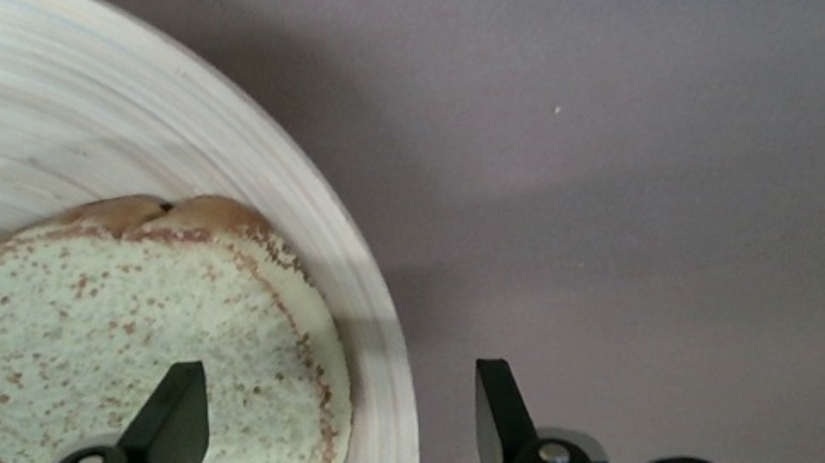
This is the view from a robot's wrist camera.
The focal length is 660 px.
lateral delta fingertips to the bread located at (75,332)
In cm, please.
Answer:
left by 7.5 cm
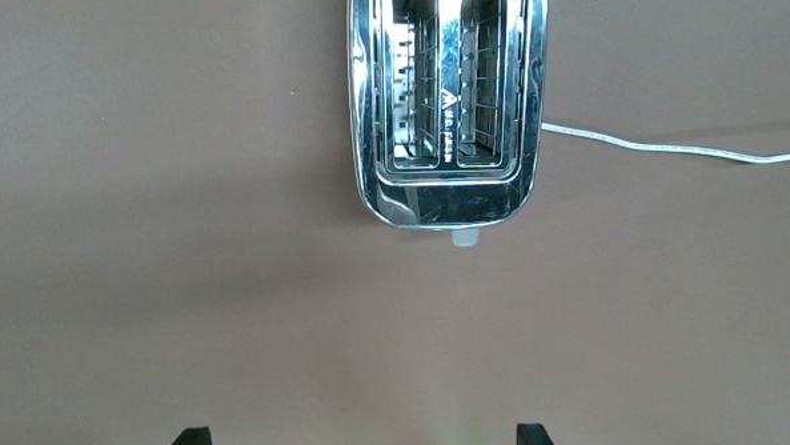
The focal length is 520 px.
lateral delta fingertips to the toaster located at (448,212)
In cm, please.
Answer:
right by 5.5 cm
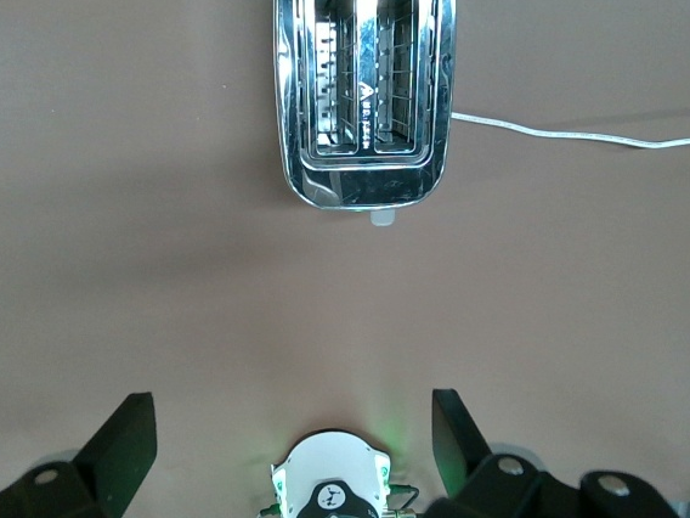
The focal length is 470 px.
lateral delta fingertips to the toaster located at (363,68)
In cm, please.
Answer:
right by 4.6 cm
